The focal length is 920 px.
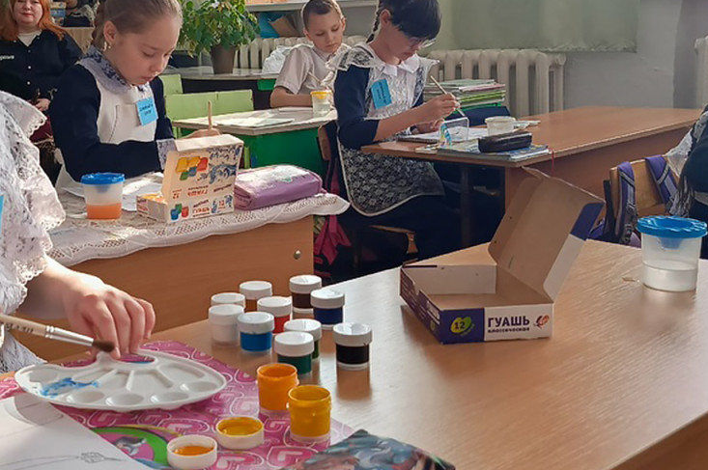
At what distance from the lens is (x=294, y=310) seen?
1238 millimetres

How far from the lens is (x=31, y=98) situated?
437cm

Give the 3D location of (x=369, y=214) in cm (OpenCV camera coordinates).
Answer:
(5, -7, 326)

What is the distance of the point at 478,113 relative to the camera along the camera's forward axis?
12.2 feet

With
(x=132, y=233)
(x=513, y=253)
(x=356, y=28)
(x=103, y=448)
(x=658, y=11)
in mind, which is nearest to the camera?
(x=103, y=448)

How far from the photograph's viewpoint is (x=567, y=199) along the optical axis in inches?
46.7

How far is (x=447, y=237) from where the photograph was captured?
10.7 ft

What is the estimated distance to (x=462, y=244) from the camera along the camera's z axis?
10.4 ft

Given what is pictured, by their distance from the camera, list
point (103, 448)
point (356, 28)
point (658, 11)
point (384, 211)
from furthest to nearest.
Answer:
point (356, 28), point (658, 11), point (384, 211), point (103, 448)

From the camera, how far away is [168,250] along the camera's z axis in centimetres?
188

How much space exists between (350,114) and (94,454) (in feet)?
7.96

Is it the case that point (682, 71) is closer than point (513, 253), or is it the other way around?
point (513, 253)

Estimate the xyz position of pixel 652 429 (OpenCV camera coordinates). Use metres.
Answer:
(0.28, 0.18, 0.94)

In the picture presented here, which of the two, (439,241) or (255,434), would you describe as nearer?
(255,434)

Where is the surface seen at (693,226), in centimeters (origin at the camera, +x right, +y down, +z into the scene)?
(49, -2, 141)

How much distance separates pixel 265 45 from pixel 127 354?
16.1 ft

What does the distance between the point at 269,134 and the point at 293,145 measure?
184 millimetres

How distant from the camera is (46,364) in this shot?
1034mm

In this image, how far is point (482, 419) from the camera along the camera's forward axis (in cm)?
96

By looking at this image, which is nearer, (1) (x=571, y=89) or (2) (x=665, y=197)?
(2) (x=665, y=197)

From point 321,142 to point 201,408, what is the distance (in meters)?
2.51

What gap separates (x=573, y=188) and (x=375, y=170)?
2089 millimetres

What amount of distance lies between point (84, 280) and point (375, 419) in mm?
431
